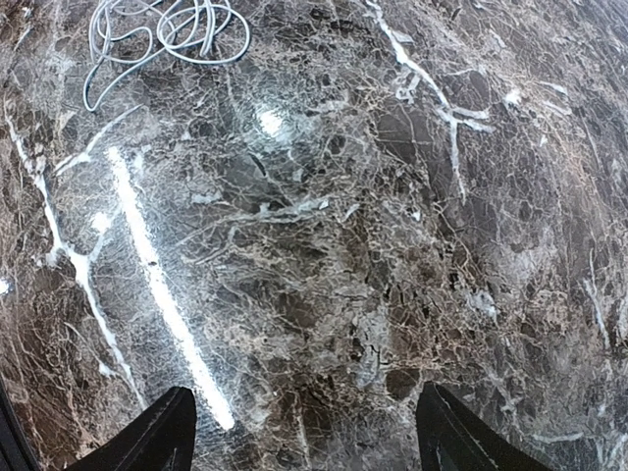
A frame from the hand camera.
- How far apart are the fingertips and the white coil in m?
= 0.231
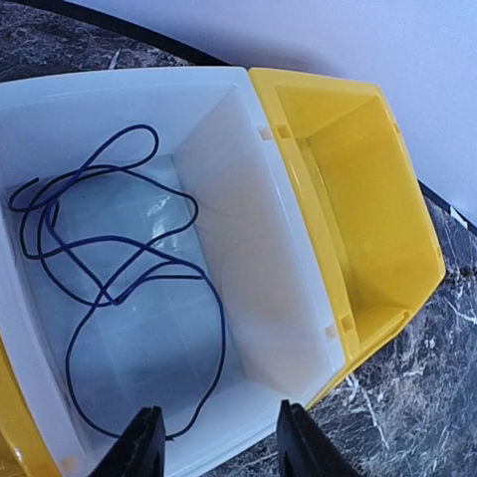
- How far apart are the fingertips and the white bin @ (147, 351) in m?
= 0.091
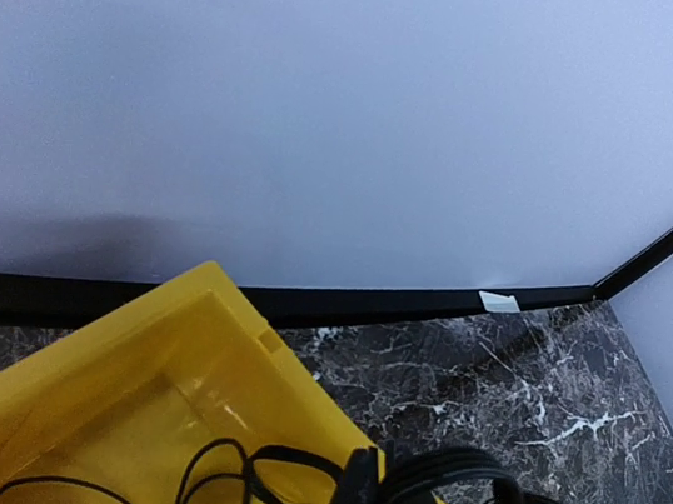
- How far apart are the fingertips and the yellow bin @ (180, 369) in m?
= 0.110
